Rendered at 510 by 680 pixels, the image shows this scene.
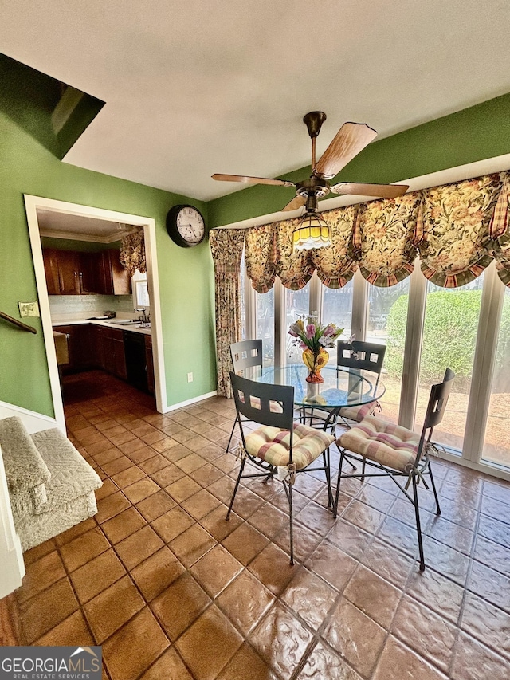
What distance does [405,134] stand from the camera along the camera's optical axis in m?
1.94

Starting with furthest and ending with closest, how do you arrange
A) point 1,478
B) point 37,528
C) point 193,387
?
point 193,387 > point 37,528 > point 1,478

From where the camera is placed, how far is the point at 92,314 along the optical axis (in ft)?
17.5

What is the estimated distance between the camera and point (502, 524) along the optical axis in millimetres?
1726

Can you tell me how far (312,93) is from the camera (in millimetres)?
1519

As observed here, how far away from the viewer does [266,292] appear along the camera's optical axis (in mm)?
3475

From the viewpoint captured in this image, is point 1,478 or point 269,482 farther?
point 269,482

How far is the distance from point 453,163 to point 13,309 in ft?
10.9

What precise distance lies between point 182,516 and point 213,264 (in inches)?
109

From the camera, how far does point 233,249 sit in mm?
3441

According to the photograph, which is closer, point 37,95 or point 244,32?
point 244,32

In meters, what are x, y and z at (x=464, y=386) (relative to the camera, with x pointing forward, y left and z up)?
(2.29, -1.72, -0.38)

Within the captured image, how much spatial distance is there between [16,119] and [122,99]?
123 centimetres

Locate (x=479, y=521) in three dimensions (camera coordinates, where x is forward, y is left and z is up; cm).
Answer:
(174, -140, -114)

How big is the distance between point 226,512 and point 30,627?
1007 millimetres

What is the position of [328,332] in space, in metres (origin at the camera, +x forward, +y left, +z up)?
(2.02, -0.54, 0.05)

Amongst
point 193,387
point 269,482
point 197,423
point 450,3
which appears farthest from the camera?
point 193,387

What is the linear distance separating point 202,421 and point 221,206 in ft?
8.25

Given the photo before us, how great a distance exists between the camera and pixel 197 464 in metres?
2.34

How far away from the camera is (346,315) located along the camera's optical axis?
114 inches

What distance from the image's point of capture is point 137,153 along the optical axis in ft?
7.16

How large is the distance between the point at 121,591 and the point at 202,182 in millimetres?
3164

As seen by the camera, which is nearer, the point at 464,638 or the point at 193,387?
the point at 464,638
